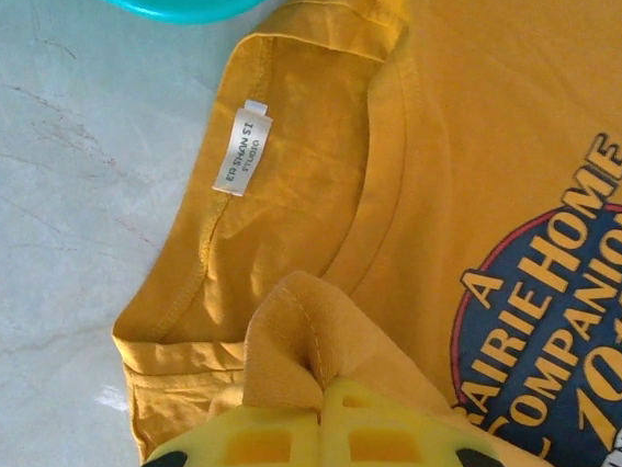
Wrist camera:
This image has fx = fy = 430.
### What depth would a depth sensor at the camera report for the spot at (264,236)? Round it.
About 21 centimetres.

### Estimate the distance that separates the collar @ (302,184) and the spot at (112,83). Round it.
About 10 centimetres.

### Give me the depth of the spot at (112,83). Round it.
About 20 centimetres.

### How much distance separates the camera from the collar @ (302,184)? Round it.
About 21 centimetres.

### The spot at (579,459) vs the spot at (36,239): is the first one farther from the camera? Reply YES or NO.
YES.

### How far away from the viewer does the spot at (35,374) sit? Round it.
About 21 centimetres.

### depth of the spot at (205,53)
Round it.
About 20 centimetres.

